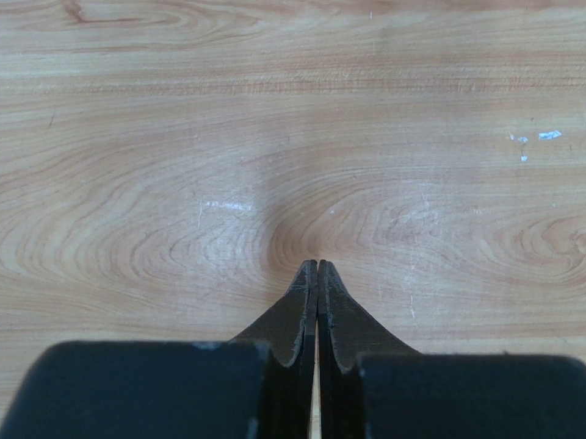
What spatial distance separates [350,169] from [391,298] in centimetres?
5.7

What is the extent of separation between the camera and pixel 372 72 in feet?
0.491

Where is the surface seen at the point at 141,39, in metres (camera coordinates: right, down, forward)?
(-0.056, -0.067, 0.150)

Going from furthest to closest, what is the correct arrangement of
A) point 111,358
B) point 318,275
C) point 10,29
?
point 10,29 > point 318,275 > point 111,358

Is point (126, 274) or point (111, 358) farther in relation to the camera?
point (126, 274)

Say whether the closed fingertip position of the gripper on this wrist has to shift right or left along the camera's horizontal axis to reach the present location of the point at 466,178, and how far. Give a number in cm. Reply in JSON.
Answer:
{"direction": "right", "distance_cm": 6.0}

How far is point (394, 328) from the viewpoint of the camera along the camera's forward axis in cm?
16.6

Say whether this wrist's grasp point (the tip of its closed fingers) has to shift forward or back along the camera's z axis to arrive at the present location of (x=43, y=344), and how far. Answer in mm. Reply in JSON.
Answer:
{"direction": "forward", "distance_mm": 22}

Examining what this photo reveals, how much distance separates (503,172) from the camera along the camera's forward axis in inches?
6.07

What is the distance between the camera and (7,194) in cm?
16.1

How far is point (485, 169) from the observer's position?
154mm

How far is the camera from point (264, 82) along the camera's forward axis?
151 mm

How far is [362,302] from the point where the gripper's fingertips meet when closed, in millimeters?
29

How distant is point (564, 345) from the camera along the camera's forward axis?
165 mm

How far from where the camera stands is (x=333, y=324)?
0.279ft

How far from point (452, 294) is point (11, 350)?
186mm

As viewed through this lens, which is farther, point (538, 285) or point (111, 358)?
point (538, 285)

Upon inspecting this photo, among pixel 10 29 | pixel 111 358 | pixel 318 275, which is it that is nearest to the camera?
pixel 111 358

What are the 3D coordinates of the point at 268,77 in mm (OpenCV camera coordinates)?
(-9, -54, 151)

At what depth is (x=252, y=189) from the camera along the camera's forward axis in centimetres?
15.8

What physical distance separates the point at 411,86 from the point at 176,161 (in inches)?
3.75

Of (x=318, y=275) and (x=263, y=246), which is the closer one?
(x=318, y=275)

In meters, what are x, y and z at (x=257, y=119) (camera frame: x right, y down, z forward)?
(-0.013, -0.039, 0.154)

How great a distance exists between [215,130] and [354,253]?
0.074m

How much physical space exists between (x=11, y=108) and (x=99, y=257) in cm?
6.4

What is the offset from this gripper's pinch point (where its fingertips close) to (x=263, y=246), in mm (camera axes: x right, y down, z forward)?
(-21, -9, 13)

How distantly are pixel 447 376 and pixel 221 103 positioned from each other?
0.462 feet
